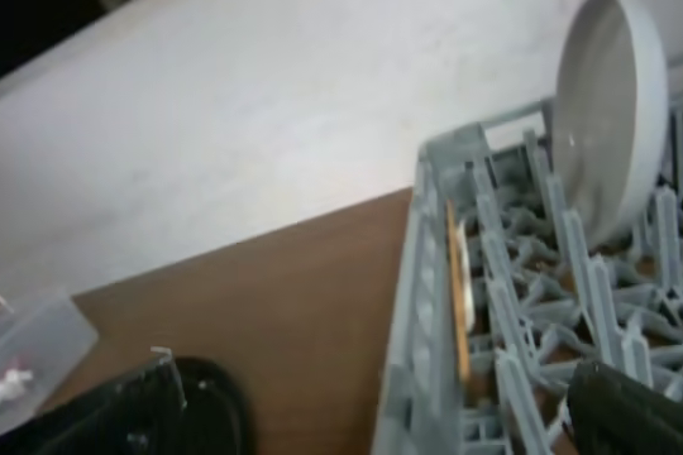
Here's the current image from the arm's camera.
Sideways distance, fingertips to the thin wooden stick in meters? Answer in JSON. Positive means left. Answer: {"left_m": -0.067}
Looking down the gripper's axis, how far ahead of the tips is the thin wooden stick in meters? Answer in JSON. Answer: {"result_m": 0.213}
